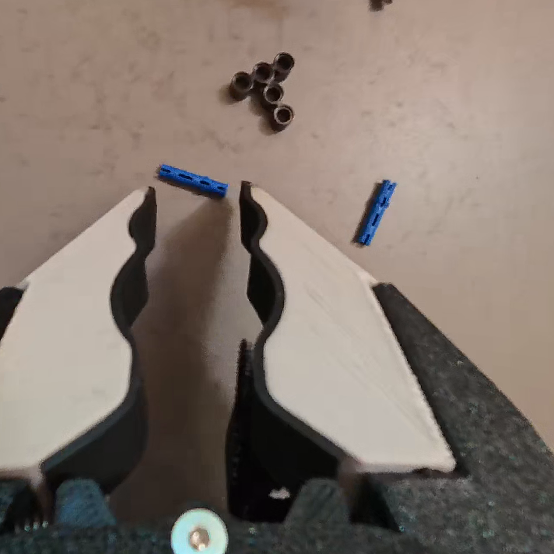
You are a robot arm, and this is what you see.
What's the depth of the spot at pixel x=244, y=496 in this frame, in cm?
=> 16.8cm
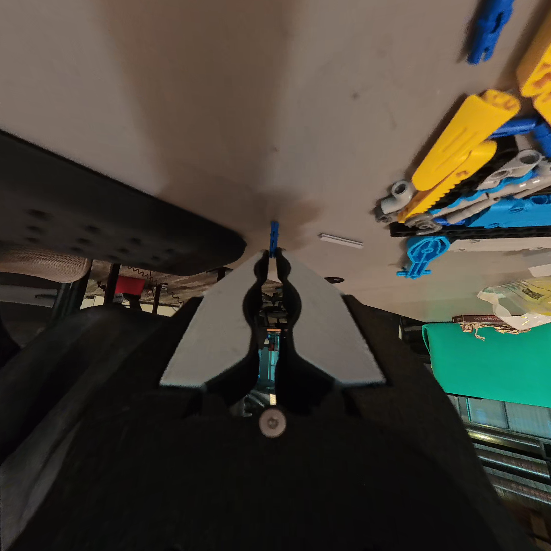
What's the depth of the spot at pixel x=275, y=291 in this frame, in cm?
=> 338.9cm
